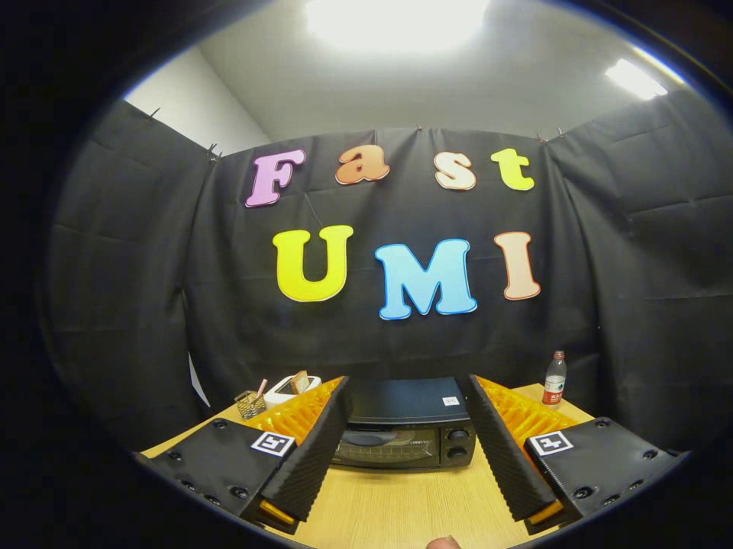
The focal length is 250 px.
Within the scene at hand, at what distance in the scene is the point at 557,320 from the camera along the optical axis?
70.7 cm

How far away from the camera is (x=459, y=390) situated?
0.440 m

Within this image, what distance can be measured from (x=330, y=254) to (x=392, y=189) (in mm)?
381

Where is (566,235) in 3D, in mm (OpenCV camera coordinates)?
(784, -192, 731)

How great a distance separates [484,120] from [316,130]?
187.2 cm

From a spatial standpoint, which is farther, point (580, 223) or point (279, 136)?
point (279, 136)

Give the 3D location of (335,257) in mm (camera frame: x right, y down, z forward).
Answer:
(-114, -71, 888)

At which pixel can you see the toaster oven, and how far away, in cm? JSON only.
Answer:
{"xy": [408, 427], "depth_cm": 33.4}

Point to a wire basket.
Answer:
[250, 404]

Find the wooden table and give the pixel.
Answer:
(393, 511)

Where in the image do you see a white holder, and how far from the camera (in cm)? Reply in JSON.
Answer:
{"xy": [290, 389], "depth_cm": 62.9}

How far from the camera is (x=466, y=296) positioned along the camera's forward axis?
2.622ft

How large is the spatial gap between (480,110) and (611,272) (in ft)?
7.555

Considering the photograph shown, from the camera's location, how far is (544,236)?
791 millimetres

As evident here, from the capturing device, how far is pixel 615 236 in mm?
508

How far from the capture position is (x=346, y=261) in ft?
2.891

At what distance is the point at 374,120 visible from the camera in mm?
2163

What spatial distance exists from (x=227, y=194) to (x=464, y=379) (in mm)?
1370

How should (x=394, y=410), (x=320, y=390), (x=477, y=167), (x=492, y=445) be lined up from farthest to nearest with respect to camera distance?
(x=477, y=167) → (x=394, y=410) → (x=320, y=390) → (x=492, y=445)

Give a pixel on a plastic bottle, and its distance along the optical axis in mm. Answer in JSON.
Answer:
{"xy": [554, 379], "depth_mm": 440}

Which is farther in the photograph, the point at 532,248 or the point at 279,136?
the point at 279,136

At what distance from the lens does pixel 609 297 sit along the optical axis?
52.1 centimetres
